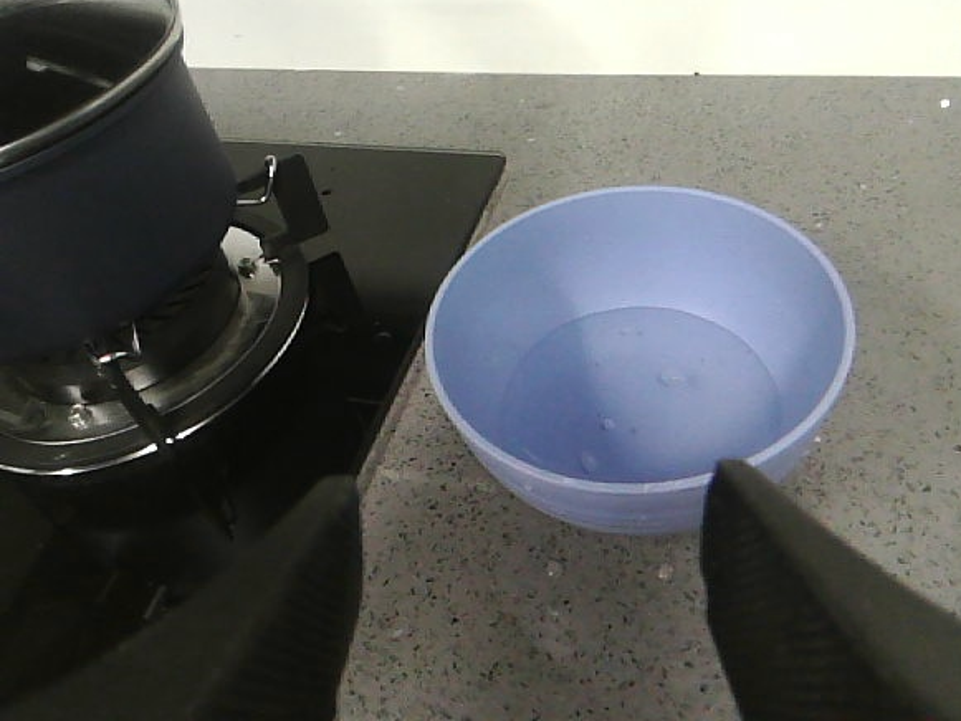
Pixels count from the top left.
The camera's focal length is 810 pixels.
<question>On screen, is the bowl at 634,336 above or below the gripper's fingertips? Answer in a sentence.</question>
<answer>In the image, the bowl at 634,336 is above the gripper's fingertips.</answer>
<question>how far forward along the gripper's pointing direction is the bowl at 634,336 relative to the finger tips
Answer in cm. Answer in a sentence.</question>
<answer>The along-axis distance from the fingertips to the bowl at 634,336 works out to 22.3cm.</answer>
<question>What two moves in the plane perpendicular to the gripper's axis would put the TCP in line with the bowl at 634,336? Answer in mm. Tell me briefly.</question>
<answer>Go 45mm right and 64mm down.</answer>
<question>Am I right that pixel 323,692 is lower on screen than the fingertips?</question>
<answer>Yes.</answer>
